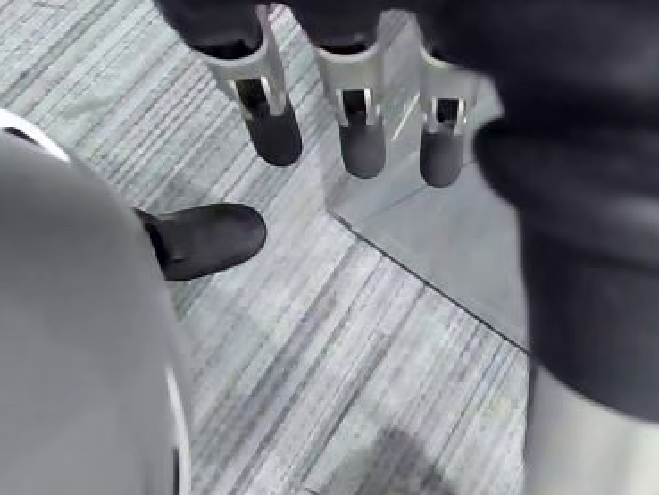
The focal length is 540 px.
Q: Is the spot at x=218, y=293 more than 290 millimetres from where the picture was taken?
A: Yes
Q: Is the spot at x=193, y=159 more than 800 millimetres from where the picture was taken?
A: No
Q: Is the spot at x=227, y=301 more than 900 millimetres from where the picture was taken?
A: No
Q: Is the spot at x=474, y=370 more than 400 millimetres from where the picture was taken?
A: Yes
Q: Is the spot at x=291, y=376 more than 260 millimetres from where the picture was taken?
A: Yes
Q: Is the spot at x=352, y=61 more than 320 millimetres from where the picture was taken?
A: No
